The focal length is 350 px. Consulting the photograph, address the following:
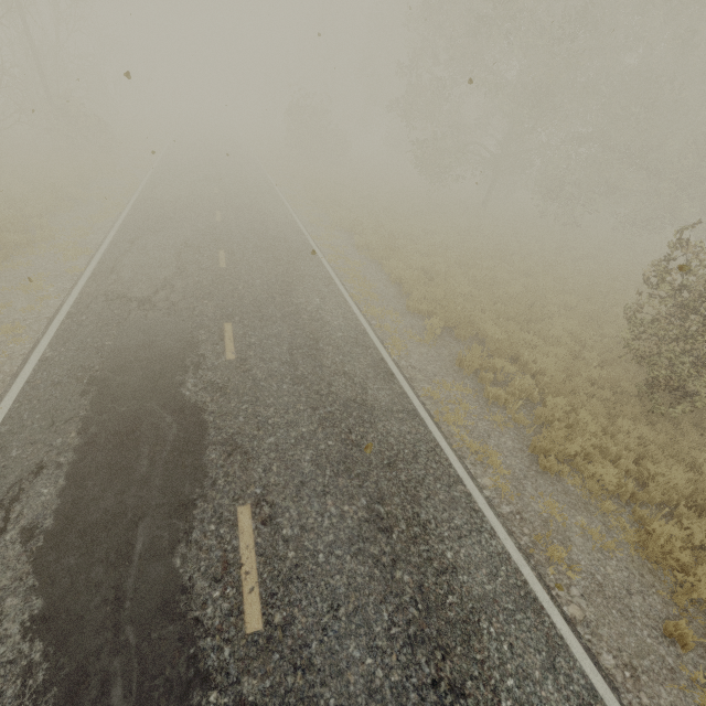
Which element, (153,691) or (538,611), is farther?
(538,611)

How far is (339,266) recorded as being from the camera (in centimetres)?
1349

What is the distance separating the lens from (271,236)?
14516 mm

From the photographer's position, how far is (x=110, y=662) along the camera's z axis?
349 centimetres

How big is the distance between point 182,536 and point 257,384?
3076 mm

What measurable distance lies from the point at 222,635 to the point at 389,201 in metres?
23.9

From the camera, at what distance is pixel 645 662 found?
14.3ft

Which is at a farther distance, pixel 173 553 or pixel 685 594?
pixel 685 594

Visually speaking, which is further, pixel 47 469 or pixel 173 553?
pixel 47 469

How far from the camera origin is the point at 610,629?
4.61 metres

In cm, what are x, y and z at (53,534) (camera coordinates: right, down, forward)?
(-372, 225, 438)

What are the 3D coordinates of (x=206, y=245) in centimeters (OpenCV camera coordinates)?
(-523, -385, 1264)

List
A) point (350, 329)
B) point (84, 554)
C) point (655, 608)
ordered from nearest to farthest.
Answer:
point (84, 554)
point (655, 608)
point (350, 329)

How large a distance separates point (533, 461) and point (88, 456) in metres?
7.61

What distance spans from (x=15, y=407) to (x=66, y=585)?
3559 millimetres

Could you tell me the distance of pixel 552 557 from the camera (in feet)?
17.0

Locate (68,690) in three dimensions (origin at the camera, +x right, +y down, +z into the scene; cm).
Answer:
(-266, 315, 330)

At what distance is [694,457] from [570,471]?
127 inches

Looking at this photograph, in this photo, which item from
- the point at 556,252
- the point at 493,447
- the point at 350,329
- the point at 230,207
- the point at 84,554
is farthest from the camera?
the point at 556,252

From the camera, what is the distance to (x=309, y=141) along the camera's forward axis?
3172cm

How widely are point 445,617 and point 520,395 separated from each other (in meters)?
5.39

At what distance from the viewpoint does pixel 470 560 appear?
16.0 feet

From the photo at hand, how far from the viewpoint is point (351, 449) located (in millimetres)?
6094
